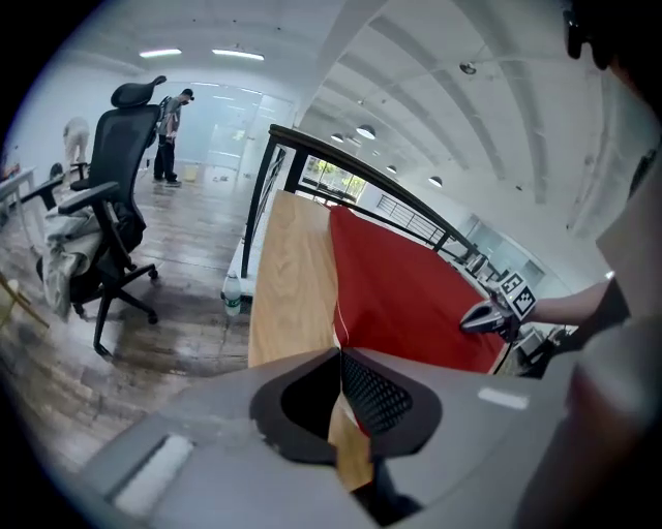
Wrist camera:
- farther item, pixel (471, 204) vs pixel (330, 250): pixel (471, 204)
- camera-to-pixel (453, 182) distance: 4.78 metres
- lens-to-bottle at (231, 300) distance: 0.76 metres
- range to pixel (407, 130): 4.09 metres
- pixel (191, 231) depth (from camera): 1.21 metres
